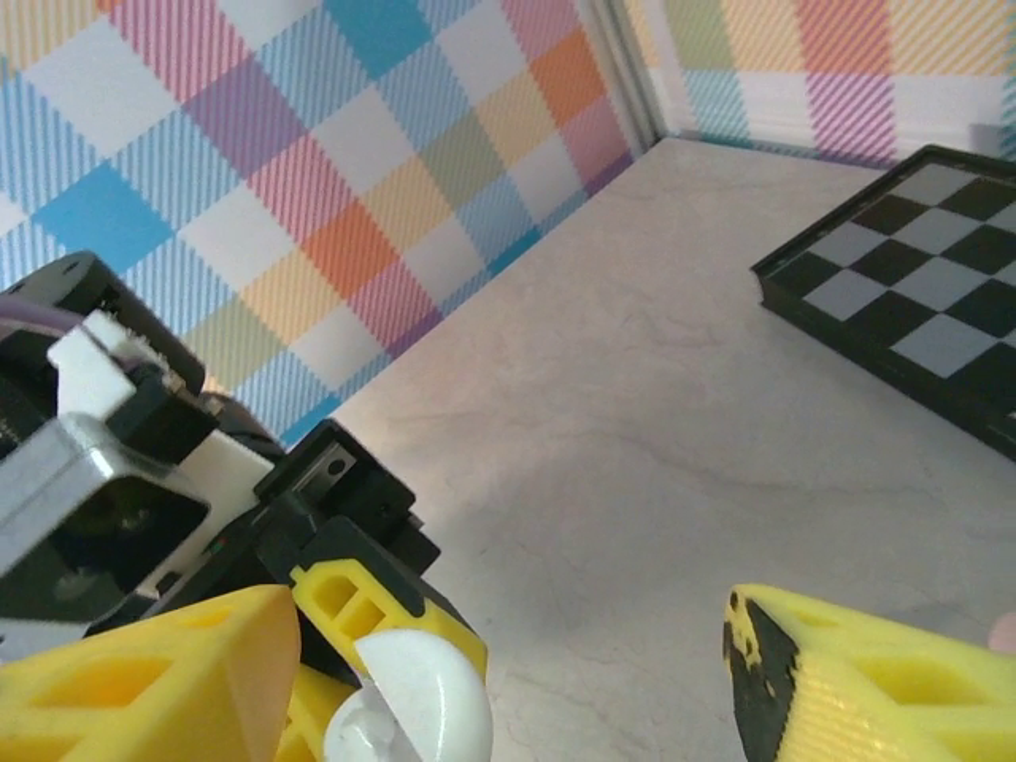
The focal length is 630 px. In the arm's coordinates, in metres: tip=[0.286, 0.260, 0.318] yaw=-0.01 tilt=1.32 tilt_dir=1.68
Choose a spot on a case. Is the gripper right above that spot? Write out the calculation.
Case: pixel (421, 696)
Spot straight below the gripper: below the image
Gap right in the image ≈ -0.033 m
Gap up in the image ≈ 0.005 m
Image right, in the arm's axes = (cos(yaw), sin(yaw)) = (cos(-0.01), sin(-0.01)) = (1.000, -0.010)
Image up, in the arm's axes = (-sin(yaw), cos(yaw)) = (0.010, 1.000)
Move = gap right * image right + gap up * image up = -0.033 * (1.000, -0.010) + 0.005 * (0.010, 1.000) = (-0.033, 0.005) m
Goal = tip + move = (0.286, 0.260) + (-0.033, 0.005) = (0.253, 0.265) m
Length of the move = sqrt((-0.033)^2 + 0.005^2) = 0.033 m
Lined up (within 0.02 m)? 0.033 >= 0.02, so no
